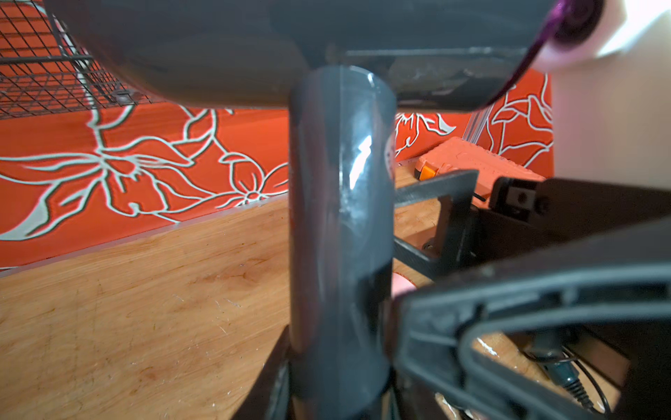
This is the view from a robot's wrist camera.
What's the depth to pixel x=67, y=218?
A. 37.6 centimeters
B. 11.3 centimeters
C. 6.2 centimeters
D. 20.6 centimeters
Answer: A.
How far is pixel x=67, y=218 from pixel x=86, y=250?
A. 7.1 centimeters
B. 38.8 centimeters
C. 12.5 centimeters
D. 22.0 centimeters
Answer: A.
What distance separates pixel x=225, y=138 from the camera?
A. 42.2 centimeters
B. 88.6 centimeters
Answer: A.
